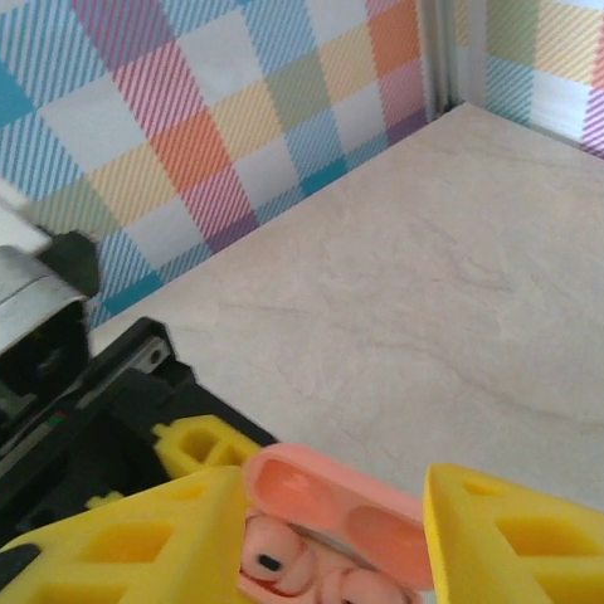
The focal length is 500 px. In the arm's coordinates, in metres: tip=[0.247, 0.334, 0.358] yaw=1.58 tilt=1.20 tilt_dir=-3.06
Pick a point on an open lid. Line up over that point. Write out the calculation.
Open lid: at (350, 510)
Spot straight below the gripper: (371, 560)
Error right in the image ≈ -0.003 m
Error up in the image ≈ 0.011 m
Image right, in the arm's axes = (cos(yaw), sin(yaw)) = (cos(1.58), sin(1.58)) = (-0.009, 1.000)
Image up, in the arm's axes = (-sin(yaw), cos(yaw)) = (-1.000, -0.009)
Move = error right × image right + error up × image up = -0.003 × (-0.009, 1.000) + 0.011 × (-1.000, -0.009) = (-0.011, -0.003) m
New position = tip + move = (0.247, 0.334) + (-0.011, -0.003) = (0.236, 0.331) m
Length of the move = √((-0.011)² + (-0.003)²) = 0.011 m
Lined up already (within 0.02 m)? 0.011 < 0.02, so yes
